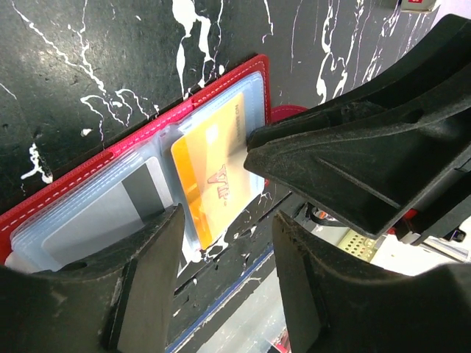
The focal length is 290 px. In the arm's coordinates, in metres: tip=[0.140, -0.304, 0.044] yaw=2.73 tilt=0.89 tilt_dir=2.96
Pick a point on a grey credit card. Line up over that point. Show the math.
Grey credit card: pixel (103, 217)
Spot straight below the gripper: (200, 199)
Offset right in the image ≈ -0.051 m
Offset up in the image ≈ 0.027 m (as if seen from straight overhead; perspective puts the point's pixel below the landing spot)
Image right, in the arm's axes = (cos(yaw), sin(yaw)) = (cos(2.73), sin(2.73)) = (-0.916, 0.400)
Image up, in the arm's axes = (-sin(yaw), cos(yaw)) = (-0.400, -0.916)
Move = offset right × image right + offset up × image up = -0.051 × (-0.916, 0.400) + 0.027 × (-0.400, -0.916) = (0.036, -0.045) m
Goal = tip + move = (0.140, -0.304) + (0.036, -0.045) = (0.176, -0.349) m
Length of the move = √(0.036² + (-0.045)²) = 0.058 m
Lined up before moving (within 0.02 m)? 0.058 ≥ 0.02, so no
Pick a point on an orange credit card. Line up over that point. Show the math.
Orange credit card: pixel (213, 176)
Spot straight below the gripper: (200, 199)
Offset right in the image ≈ 0.011 m
Offset up in the image ≈ 0.008 m
Image right, in the arm's axes = (cos(yaw), sin(yaw)) = (cos(2.73), sin(2.73)) = (-0.916, 0.400)
Image up, in the arm's axes = (-sin(yaw), cos(yaw)) = (-0.400, -0.916)
Move = offset right × image right + offset up × image up = 0.011 × (-0.916, 0.400) + 0.008 × (-0.400, -0.916) = (-0.013, -0.003) m
Goal = tip + move = (0.140, -0.304) + (-0.013, -0.003) = (0.127, -0.307) m
Length of the move = √((-0.013)² + (-0.003)²) = 0.013 m
Lined up before moving (within 0.02 m)? 0.013 < 0.02, so yes
